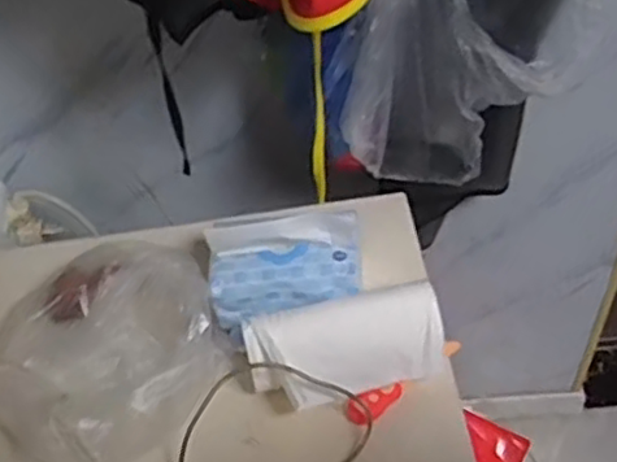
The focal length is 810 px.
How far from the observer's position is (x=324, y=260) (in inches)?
29.36

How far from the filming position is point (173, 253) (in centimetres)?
74.6

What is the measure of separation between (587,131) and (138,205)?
61.2 cm

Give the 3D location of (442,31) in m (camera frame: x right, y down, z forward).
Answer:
(0.129, -0.191, 0.778)

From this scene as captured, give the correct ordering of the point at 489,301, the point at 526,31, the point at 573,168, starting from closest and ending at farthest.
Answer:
the point at 526,31, the point at 573,168, the point at 489,301

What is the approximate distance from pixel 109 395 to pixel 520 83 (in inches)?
18.22

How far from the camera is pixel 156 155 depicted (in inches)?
39.58

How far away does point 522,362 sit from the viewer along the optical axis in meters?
1.529

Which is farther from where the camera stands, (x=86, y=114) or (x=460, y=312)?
(x=460, y=312)

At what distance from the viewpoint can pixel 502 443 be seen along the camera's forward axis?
52.96 inches

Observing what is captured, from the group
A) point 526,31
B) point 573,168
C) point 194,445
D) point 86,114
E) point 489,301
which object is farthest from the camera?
point 489,301

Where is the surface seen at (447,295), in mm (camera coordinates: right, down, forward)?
(234, 109, 1358)

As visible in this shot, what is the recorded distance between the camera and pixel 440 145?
90.2cm

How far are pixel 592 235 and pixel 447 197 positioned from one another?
0.347 metres

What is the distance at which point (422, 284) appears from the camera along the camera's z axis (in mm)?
743

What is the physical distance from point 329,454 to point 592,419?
3.542 feet

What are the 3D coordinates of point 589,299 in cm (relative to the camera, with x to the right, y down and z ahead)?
(48.7, 11.8, 139.8)

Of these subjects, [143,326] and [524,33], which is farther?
[524,33]

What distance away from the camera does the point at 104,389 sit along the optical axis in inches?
27.52

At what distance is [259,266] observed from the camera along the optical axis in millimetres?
748

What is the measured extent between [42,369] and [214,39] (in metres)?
0.393

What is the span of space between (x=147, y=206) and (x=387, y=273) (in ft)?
1.225

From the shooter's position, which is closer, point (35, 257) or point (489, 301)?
point (35, 257)
